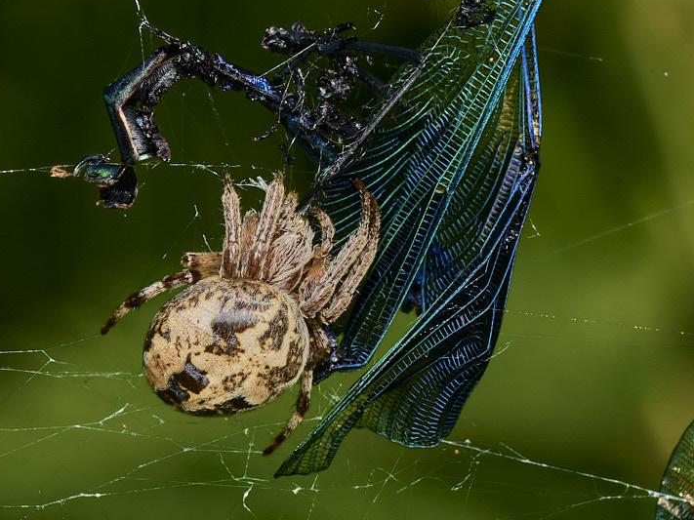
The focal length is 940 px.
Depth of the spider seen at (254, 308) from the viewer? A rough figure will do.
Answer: Around 5 cm
